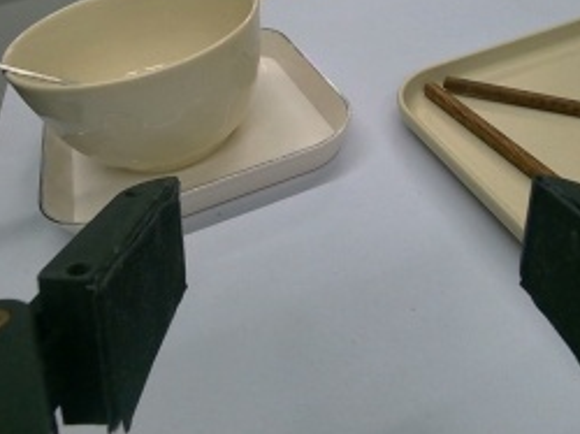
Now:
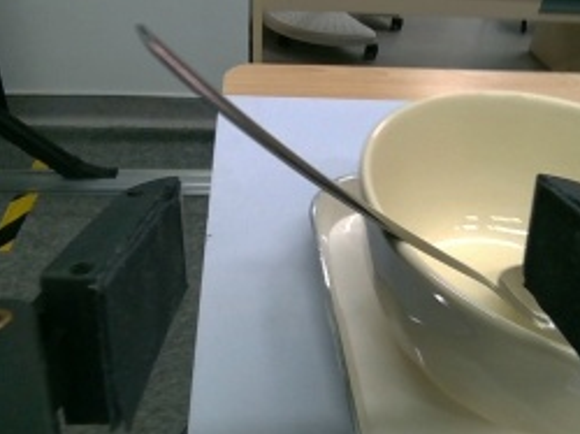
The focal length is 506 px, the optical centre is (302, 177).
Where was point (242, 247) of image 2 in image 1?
[15, 147]
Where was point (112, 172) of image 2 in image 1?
hidden
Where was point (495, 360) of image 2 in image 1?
[66, 117]
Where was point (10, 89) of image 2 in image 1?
out of view
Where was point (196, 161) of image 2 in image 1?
hidden
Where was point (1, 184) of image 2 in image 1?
out of view
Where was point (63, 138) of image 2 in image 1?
out of view
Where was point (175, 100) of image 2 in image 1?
hidden
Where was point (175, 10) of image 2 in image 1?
hidden
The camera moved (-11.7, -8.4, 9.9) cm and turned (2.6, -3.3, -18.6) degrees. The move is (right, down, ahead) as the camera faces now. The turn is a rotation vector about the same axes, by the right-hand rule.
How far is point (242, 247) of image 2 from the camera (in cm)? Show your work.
In image 1: (15, 147)
Lens distortion: small
With the camera's turn undone = (15, 147) rotated by (-2.6, 3.3, 18.6) degrees = (73, 88)
Shift in x = 73 - 242 = -169 px
Pixels from centre = 73 - 302 = -229 px
Depth = (focal length * move right - pixels from centre * move ahead) / shift = (506 * (-11.7) - (-229) * 9.9) / (-169) = (-5920.2 - (-2267.1)) / (-169) = -3653.1 / (-169) = 21.6 cm
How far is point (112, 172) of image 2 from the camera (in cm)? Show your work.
In image 1: hidden, so can't triangulate
Depth by eye ≈ 121.6 cm
